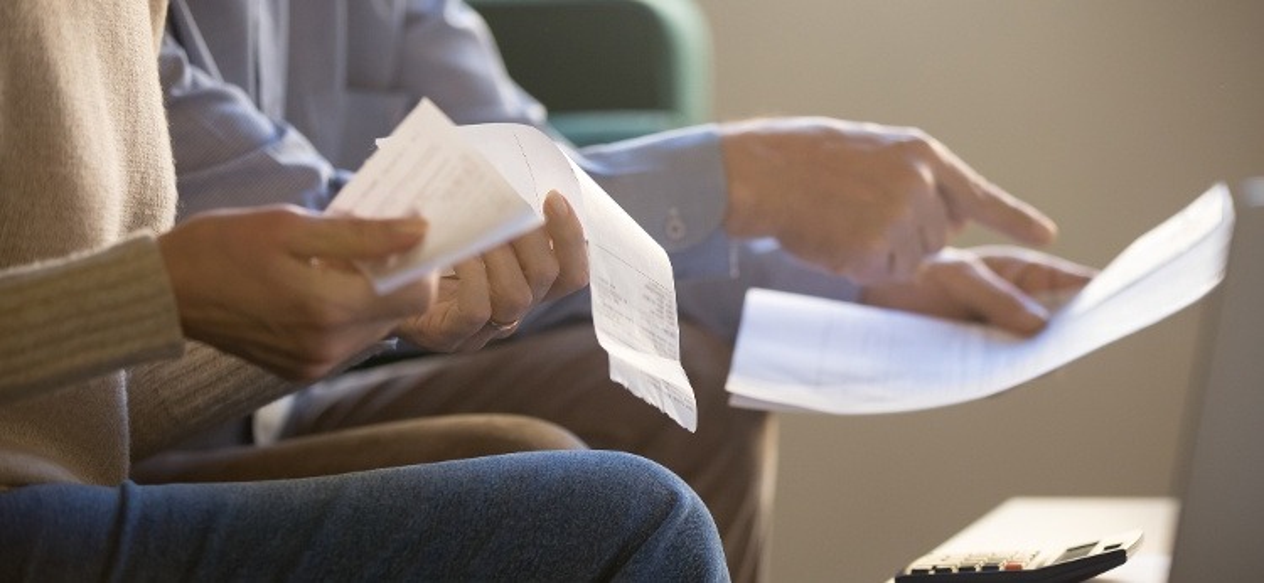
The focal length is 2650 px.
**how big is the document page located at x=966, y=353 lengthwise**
27 cm.

